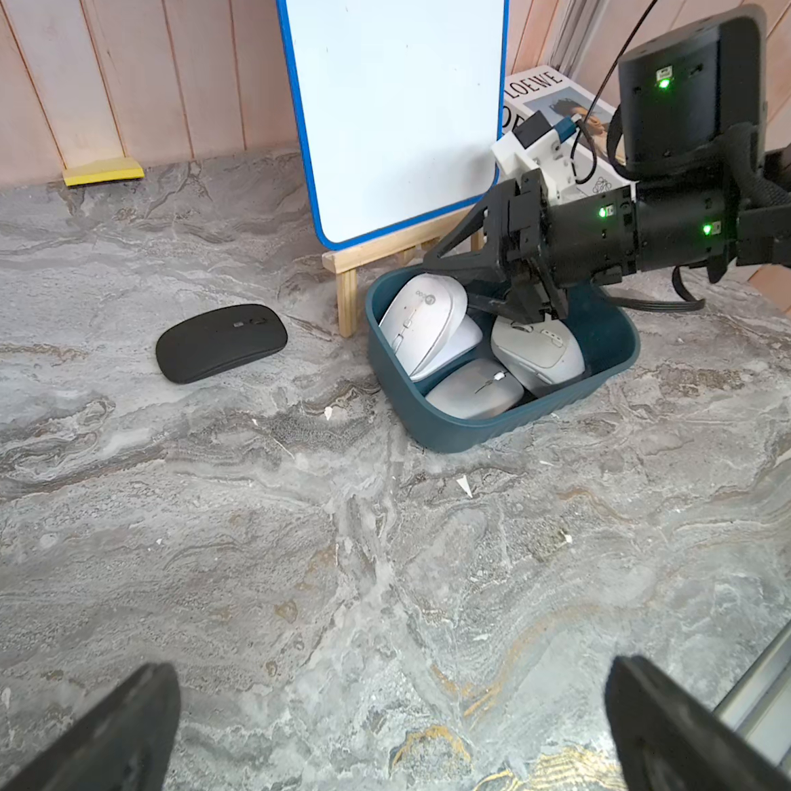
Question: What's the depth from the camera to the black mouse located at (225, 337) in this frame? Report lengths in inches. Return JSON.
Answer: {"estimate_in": 15.4}

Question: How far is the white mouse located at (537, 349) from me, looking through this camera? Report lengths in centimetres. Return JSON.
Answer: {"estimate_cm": 39.6}

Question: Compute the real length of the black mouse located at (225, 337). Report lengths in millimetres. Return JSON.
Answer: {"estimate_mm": 106}

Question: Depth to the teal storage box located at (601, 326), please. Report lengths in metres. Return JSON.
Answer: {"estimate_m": 0.445}

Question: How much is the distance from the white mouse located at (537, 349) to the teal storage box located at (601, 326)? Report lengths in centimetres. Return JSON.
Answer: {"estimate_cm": 9.5}

